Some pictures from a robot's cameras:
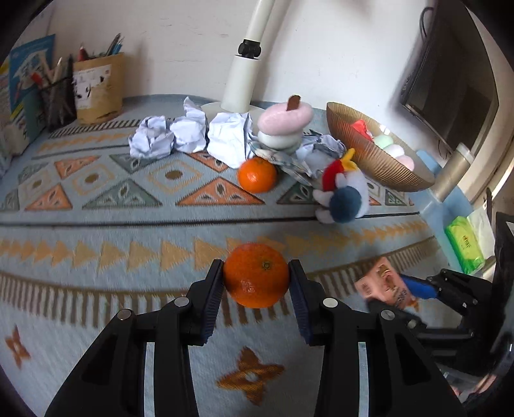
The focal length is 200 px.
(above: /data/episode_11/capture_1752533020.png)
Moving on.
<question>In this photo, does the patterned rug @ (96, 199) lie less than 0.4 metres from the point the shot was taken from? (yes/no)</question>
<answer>Yes</answer>
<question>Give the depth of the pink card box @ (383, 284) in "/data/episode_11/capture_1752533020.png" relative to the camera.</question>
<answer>0.144 metres</answer>
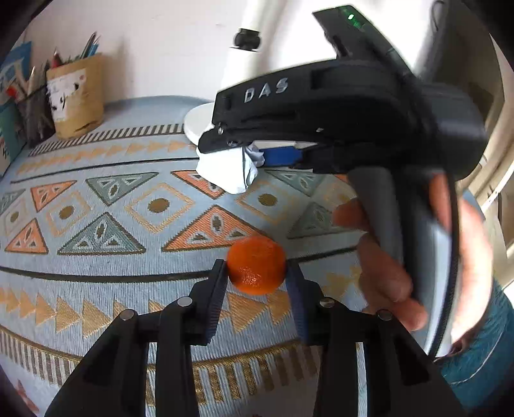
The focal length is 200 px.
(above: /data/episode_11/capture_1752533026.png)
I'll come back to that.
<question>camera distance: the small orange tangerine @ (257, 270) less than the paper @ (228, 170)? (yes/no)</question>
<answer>Yes</answer>
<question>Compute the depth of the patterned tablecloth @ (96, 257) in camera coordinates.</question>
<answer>0.110 metres</answer>
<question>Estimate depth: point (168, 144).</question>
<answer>0.209 metres</answer>
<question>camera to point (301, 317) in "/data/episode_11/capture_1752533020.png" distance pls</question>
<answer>0.079 metres</answer>
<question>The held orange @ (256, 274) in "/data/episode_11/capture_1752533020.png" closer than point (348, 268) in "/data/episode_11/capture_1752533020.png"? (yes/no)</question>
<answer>Yes</answer>
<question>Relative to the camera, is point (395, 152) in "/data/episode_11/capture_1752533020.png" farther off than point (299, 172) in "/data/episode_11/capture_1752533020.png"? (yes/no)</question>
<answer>Yes</answer>
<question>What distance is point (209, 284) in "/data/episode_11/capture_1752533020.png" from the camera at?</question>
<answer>0.089 metres</answer>
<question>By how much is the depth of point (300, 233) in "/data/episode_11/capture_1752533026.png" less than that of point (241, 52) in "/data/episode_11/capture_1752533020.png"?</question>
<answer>0.058 metres</answer>
